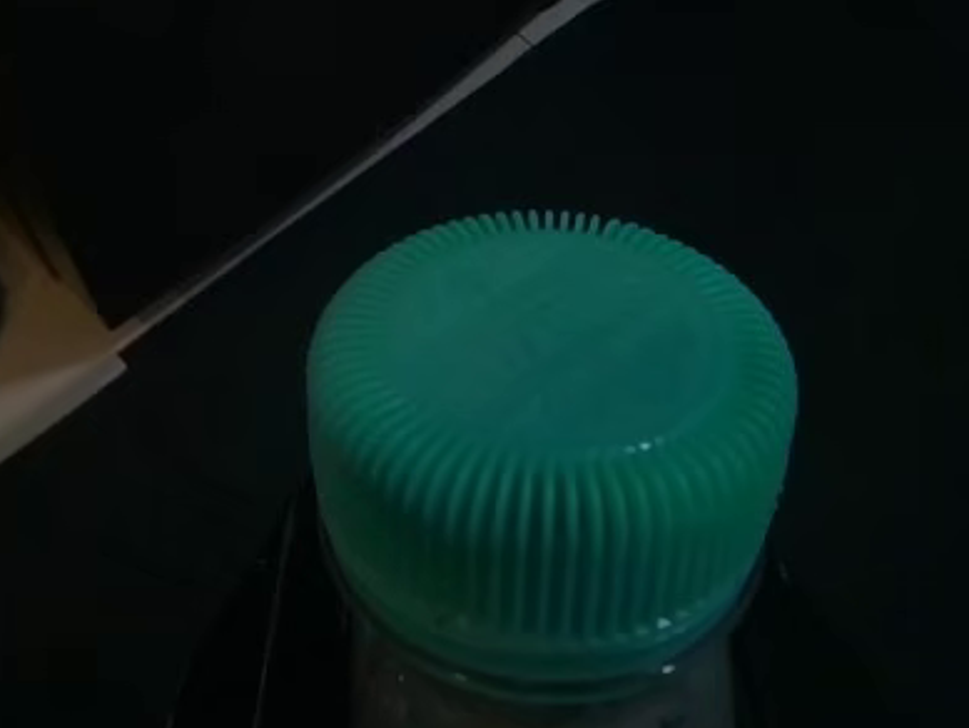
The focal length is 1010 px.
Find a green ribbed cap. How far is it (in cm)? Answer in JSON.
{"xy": [556, 397], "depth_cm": 6.5}
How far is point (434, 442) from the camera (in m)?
0.063
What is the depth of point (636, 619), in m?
0.063
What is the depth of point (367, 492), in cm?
6.5
